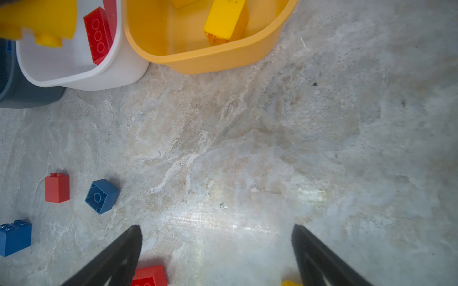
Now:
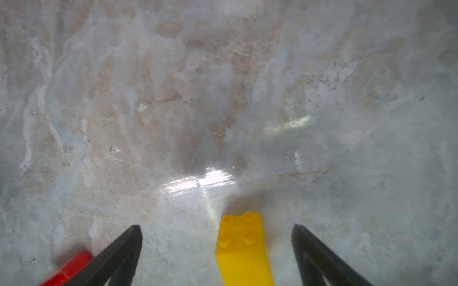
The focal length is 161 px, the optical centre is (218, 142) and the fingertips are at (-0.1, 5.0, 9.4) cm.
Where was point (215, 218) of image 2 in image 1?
[276, 278]
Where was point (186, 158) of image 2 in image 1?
[271, 230]
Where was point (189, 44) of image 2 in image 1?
[297, 170]
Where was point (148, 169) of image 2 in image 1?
[241, 226]
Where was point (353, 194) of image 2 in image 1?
out of view
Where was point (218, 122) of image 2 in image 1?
[300, 217]
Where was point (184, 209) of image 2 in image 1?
[255, 263]
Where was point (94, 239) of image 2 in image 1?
[174, 258]
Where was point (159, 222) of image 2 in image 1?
[232, 265]
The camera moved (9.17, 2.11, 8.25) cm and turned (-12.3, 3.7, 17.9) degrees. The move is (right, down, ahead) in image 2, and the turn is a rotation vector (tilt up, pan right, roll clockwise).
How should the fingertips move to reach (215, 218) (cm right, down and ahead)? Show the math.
Same point in image 1: (276, 278)
Lens distortion: small
With the camera's turn undone = (276, 278) rotated by (12.3, -3.7, -17.9) degrees = (286, 207)
Parallax in x = 286 − 215 = 71 px
Pixels from centre = 286 − 218 = 68 px
Depth = (focal length × move right − pixels from centre × move ahead) ÷ parallax = (161 × 9.17 − 68 × 8.25) ÷ 71 = (1476.37 − 561) ÷ 71 = 915.37 ÷ 71 = 12.9 cm
Right of the camera ≈ -0.2 cm
Down from the camera ≈ 5.7 cm
Offset = (right, down, depth) − fingertips = (-0.2, 5.7, 12.9) − (-0.1, 5.0, 9.4) = (-0.1, 0.7, 3.5) cm
Between the fingers? no
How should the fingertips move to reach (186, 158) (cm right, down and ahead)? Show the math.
Same point in image 1: (271, 230)
Lens distortion: small
With the camera's turn undone = (271, 230) rotated by (12.3, -3.7, -17.9) degrees = (273, 172)
Parallax in x = 273 − 186 = 87 px
Pixels from centre = 273 − 218 = 55 px
Depth = (focal length × move right − pixels from centre × move ahead) ÷ parallax = (161 × 9.17 − 55 × 8.25) ÷ 87 = (1476.37 − 453.75) ÷ 87 = 1022.62 ÷ 87 = 11.8 cm
Right of the camera = (x − centre x) × depth ÷ focal length = (186 − 218) × 11.8 ÷ 161 = -2.3 cm
Down from the camera = (y − centre y) × depth ÷ focal length = (158 − 142) × 11.8 ÷ 161 = 1.2 cm
Offset = (right, down, depth) − fingertips = (-2.3, 1.2, 11.8) − (-0.1, 5.0, 9.4) = (-2.2, -3.8, 2.4) cm
Between the fingers? no
